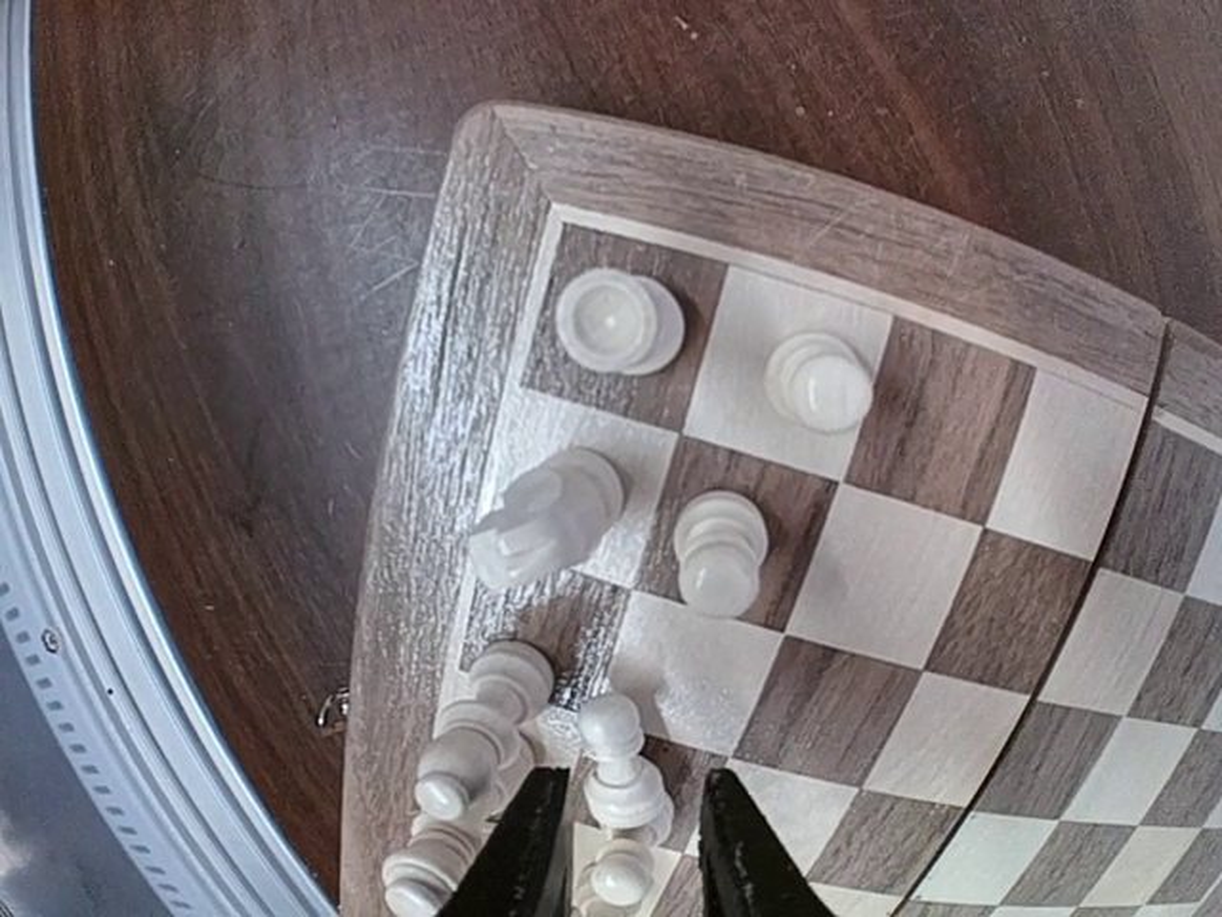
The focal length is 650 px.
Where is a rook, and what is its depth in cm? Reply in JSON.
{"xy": [617, 323], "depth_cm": 8.1}
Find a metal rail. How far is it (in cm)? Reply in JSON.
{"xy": [79, 629], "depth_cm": 18.3}
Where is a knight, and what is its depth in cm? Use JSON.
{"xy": [545, 520], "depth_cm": 8.2}
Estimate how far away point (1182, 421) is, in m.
0.096
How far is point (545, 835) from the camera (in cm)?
7.3
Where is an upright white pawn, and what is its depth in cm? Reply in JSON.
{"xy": [621, 767], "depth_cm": 11.3}
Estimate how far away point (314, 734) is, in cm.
17.0
